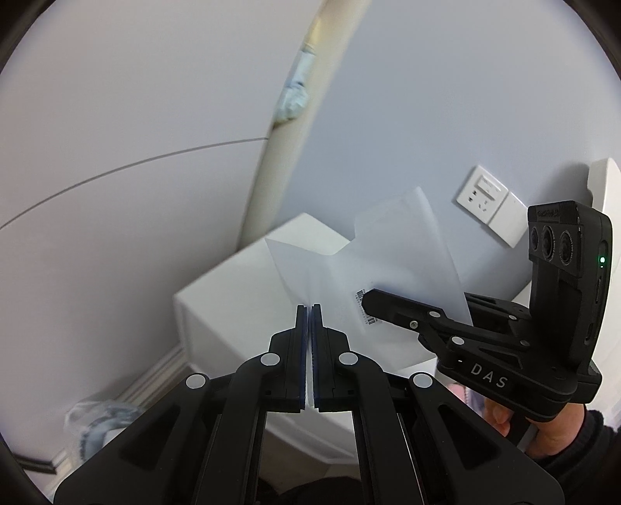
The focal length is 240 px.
how much further back is point (x=332, y=121) compared to point (x=335, y=385)
A rough figure will do. Tell me briefly. Answer: 346 mm.
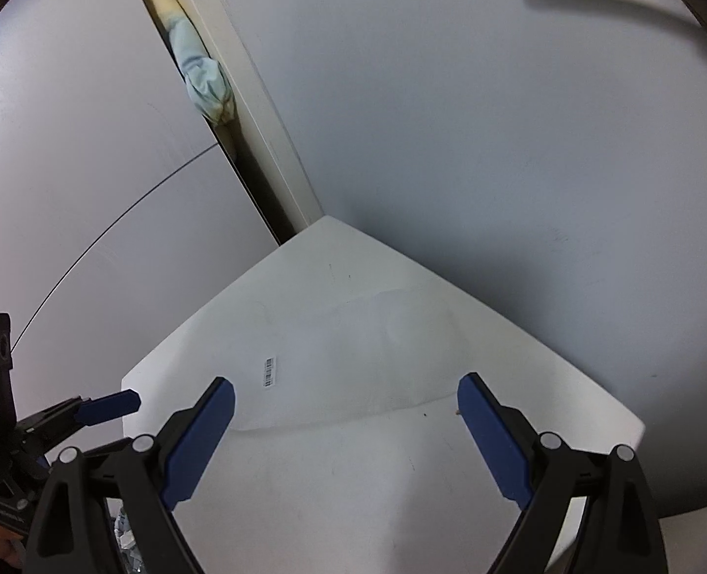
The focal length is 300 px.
how much further back is point (x=194, y=209) compared to point (x=533, y=363)
A rough figure will do. Tell me briefly. Answer: 206 mm.
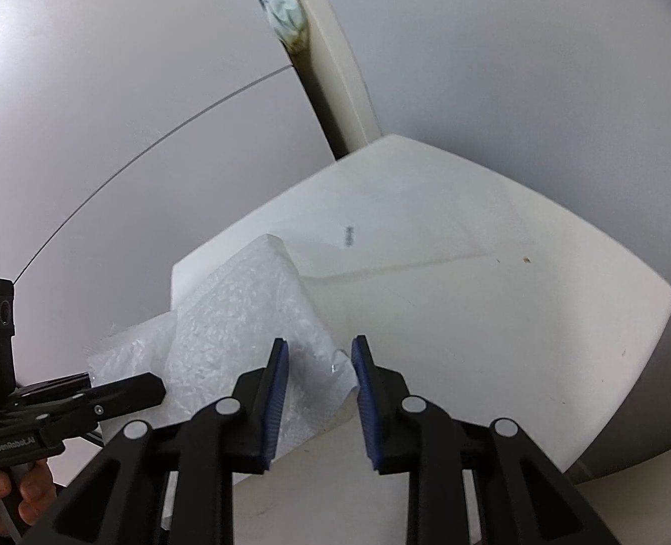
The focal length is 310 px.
how much further back is point (x=304, y=231) compared to point (x=568, y=299)
A rough figure will do. Tell me briefly. Answer: 142 mm.
